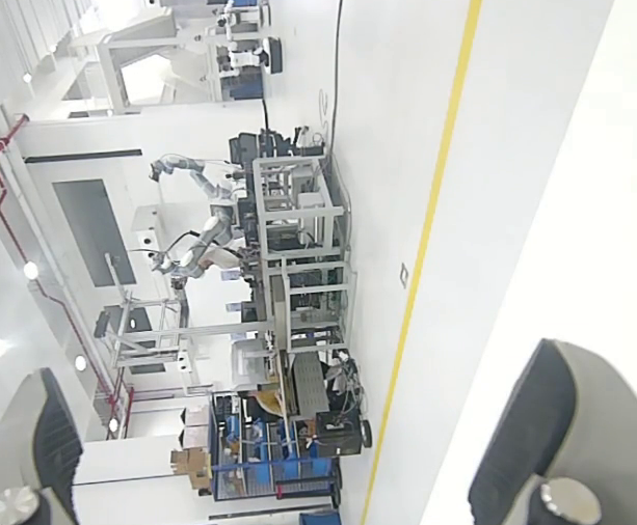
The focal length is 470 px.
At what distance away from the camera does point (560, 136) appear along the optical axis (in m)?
1.487

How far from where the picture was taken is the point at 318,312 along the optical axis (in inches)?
180.02

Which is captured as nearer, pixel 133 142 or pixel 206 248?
pixel 206 248

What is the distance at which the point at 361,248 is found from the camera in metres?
3.842

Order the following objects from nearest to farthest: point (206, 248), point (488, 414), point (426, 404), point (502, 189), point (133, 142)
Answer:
point (488, 414)
point (502, 189)
point (426, 404)
point (206, 248)
point (133, 142)

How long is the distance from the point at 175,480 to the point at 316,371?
2.617 meters

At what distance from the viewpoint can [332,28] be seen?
4.266 meters

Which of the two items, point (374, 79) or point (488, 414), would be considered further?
point (374, 79)

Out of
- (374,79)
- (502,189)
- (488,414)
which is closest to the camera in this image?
(488,414)

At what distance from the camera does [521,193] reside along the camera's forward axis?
1683mm

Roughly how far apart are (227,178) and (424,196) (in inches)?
113.87

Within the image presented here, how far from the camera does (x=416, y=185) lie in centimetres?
262.4

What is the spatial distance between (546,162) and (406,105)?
130.4 centimetres

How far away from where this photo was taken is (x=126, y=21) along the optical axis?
6562mm

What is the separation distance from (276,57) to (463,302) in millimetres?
5704

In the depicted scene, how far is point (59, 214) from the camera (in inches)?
261.68

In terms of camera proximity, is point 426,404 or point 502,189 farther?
point 426,404

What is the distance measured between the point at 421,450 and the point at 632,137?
8.864ft

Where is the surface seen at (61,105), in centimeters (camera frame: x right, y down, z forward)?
(-364.6, -215.0, 668.3)

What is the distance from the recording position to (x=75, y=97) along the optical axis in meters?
6.868

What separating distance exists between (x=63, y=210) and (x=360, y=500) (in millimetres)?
5720

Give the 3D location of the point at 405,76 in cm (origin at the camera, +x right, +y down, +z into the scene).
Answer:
(44.5, -94.8, 269.8)

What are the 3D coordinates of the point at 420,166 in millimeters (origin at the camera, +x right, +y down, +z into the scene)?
(512, -463, 2559)
